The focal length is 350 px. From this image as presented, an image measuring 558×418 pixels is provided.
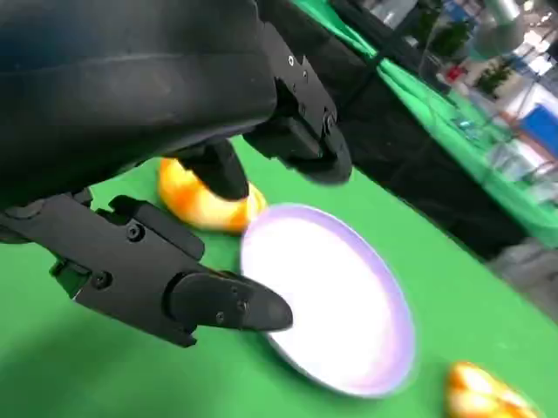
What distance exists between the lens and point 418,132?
85.9cm

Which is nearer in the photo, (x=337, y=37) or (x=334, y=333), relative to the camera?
(x=334, y=333)

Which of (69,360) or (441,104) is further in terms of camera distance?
(441,104)

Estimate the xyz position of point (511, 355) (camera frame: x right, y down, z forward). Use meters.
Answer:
(0.291, 0.187, 0.434)

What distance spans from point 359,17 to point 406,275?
84.2cm

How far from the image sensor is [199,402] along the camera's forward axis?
0.687 ft

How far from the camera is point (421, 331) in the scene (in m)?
0.373

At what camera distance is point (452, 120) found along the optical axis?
0.939m

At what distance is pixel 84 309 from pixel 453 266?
49.6 cm

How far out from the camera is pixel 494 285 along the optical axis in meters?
0.555

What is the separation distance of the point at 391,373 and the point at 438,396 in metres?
0.074

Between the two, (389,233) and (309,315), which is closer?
(309,315)

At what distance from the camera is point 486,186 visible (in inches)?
33.14

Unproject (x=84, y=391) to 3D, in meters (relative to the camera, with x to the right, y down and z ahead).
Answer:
(-0.108, 0.098, 0.183)

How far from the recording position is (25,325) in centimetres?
19.0

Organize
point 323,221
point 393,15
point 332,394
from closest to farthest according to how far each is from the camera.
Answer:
point 332,394 → point 323,221 → point 393,15

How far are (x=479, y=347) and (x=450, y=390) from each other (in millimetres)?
129

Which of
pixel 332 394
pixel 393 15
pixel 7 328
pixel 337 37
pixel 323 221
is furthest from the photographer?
pixel 393 15

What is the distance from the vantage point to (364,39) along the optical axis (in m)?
0.974

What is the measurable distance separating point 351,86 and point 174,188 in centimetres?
69.6

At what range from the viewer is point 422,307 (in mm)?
404

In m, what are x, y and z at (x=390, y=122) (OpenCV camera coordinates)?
(0.271, -0.226, 0.875)

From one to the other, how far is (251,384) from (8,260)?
0.173 m
